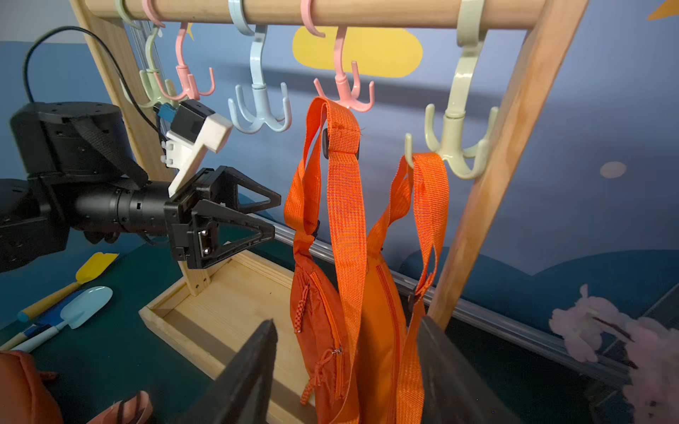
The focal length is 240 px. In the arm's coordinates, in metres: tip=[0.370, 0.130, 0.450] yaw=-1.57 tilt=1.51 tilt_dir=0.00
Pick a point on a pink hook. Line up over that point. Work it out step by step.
Pink hook: pixel (187, 80)
Where the gripper would land: below the image
Gap right in the image: about -0.206 m
Gap up in the image: about 0.280 m
Image right, in the arm's axes = (cos(yaw), sin(yaw)) = (cos(-1.57), sin(-1.57)) = (0.001, -1.000)
Image up, in the arm's axes = (-sin(yaw), cos(yaw)) = (1.000, 0.001)
Move = gap right * image right + gap up * image up = -0.206 * (0.001, -1.000) + 0.280 * (1.000, 0.001) = (0.280, 0.206) m
Target = tip + move = (0.370, 0.130) + (0.280, 0.206) = (0.650, 0.336) m
Length of the move = sqrt(0.280^2 + 0.206^2) = 0.348 m
Already lined up (within 0.02 m)? 0.348 >= 0.02, so no
